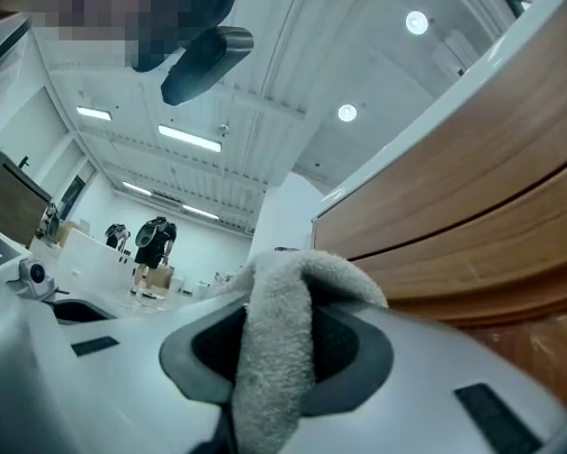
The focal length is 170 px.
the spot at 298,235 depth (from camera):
3.992 m.
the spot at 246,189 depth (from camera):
4.221 m.
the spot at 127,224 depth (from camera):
4.901 m.
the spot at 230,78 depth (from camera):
1.693 m.
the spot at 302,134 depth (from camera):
2.194 m.
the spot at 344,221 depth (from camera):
0.175 m.
